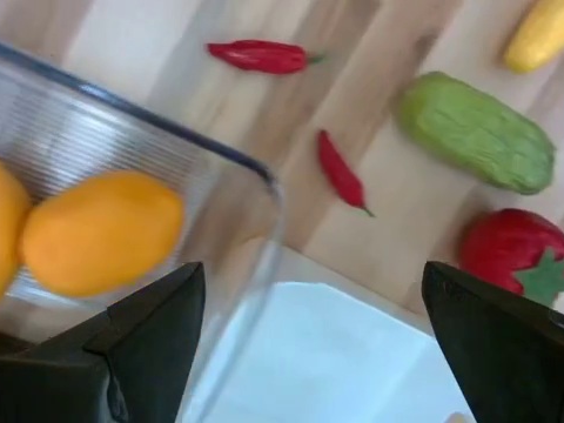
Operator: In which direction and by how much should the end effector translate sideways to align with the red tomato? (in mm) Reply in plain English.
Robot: Around 135mm to the right.
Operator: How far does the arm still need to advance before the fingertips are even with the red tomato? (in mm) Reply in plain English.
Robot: Approx. 125mm.
